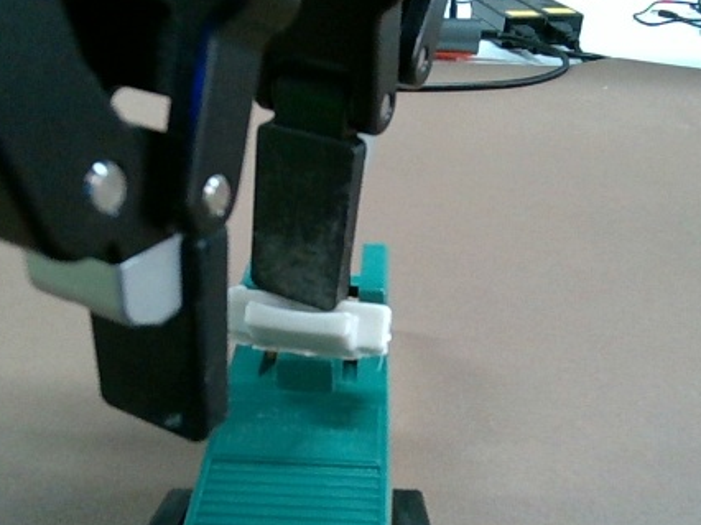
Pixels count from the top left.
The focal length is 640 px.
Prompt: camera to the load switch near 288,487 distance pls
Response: 13.4 centimeters

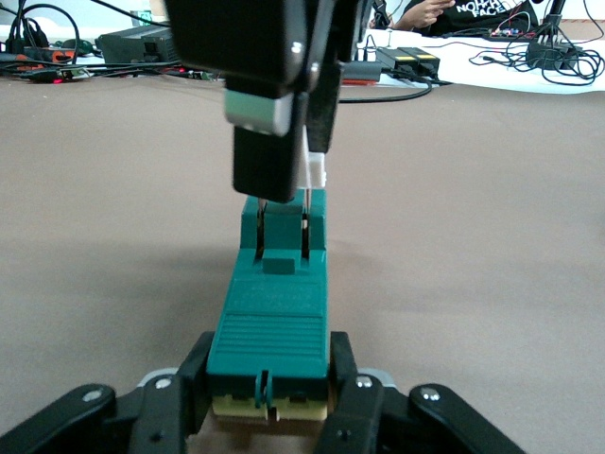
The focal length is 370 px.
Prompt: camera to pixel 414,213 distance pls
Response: 26.6 centimeters

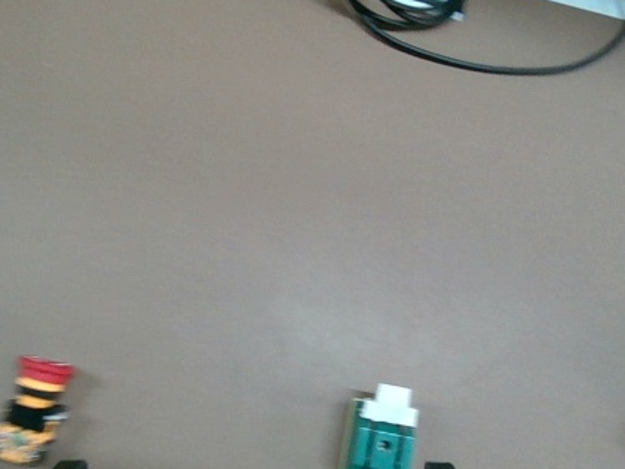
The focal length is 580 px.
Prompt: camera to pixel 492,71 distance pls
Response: 53.3 centimeters

